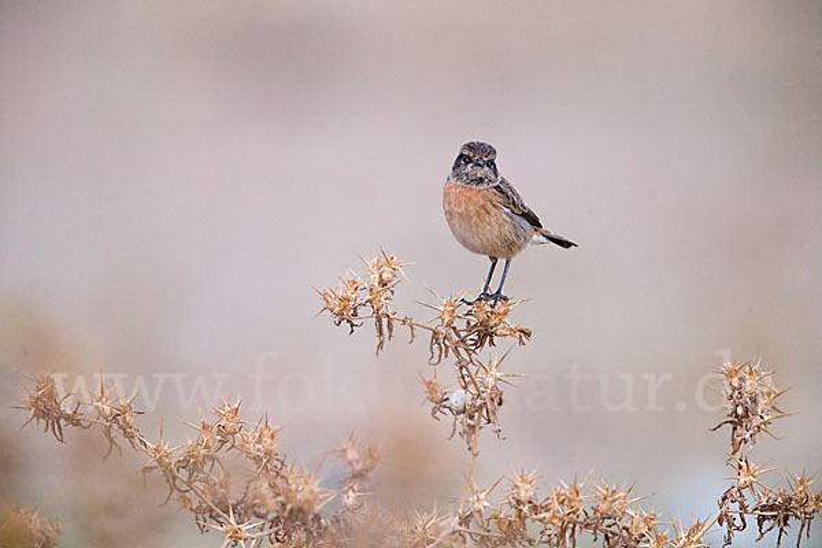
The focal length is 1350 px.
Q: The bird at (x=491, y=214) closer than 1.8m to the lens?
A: yes
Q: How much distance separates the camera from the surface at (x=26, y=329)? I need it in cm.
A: 84.3cm
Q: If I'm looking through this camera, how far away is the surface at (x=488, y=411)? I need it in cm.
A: 71.1cm
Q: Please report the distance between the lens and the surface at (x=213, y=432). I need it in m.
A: 0.692m
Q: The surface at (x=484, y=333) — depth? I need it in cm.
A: 74.7cm
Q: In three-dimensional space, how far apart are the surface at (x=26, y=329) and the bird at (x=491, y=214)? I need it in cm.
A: 35.3cm
